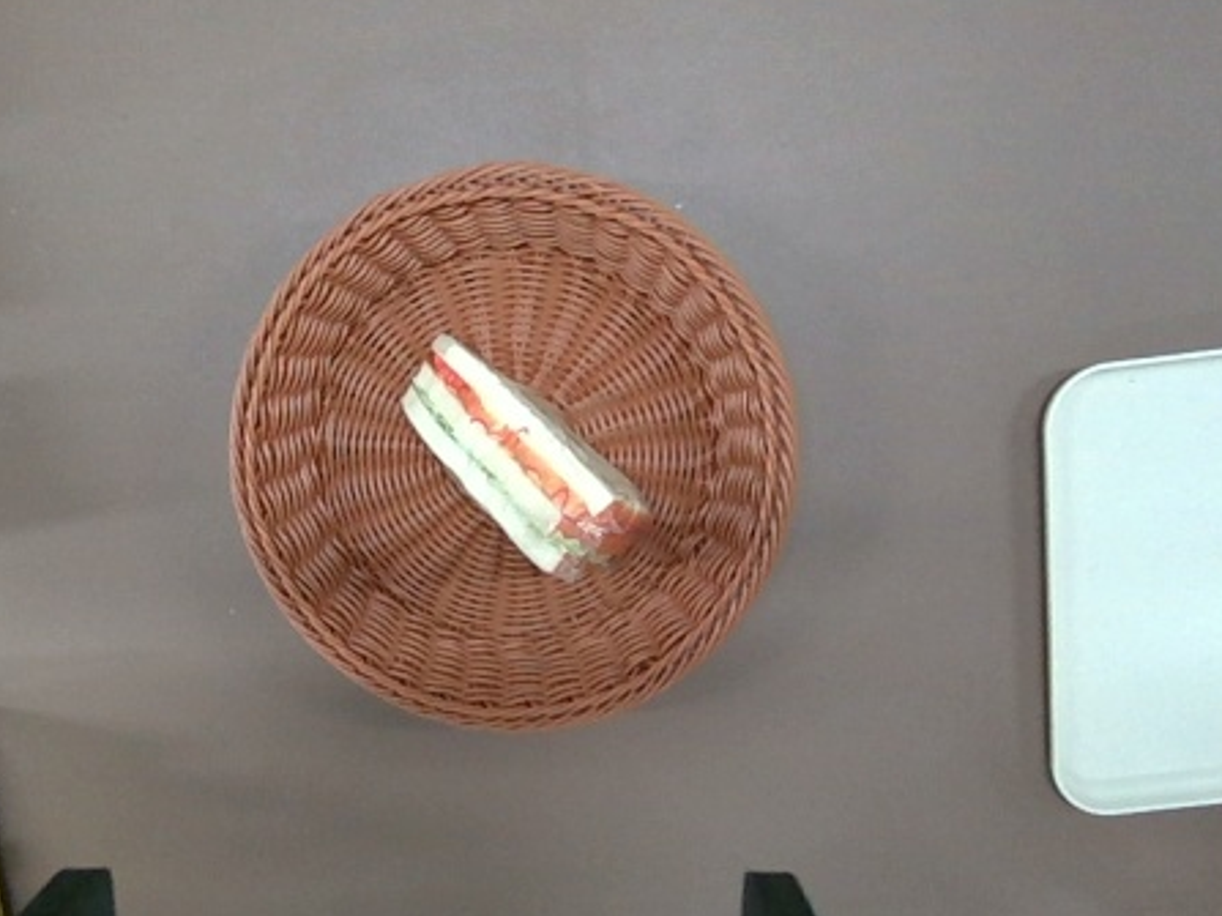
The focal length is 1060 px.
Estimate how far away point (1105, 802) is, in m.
0.63
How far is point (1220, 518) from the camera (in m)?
0.59
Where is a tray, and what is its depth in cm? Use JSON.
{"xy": [1220, 575], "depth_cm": 59.8}
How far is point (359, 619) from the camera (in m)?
0.59
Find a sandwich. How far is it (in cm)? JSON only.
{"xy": [523, 458], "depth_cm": 49.9}
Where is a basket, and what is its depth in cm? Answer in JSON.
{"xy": [345, 425], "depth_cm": 58.9}
